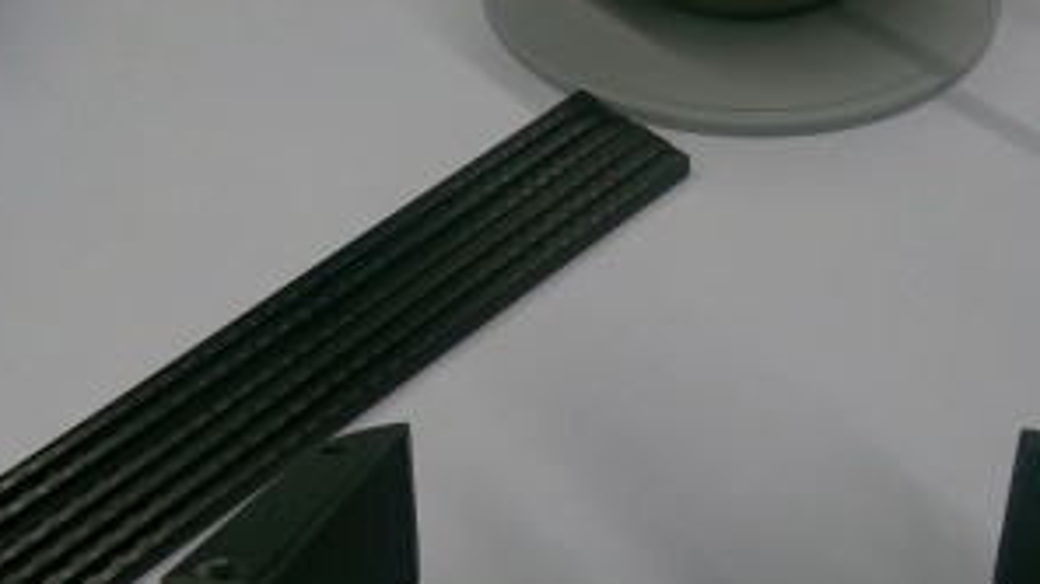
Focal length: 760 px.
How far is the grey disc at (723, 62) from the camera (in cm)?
21.2
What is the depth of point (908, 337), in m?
0.164
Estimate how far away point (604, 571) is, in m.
0.136
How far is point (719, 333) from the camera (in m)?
0.165
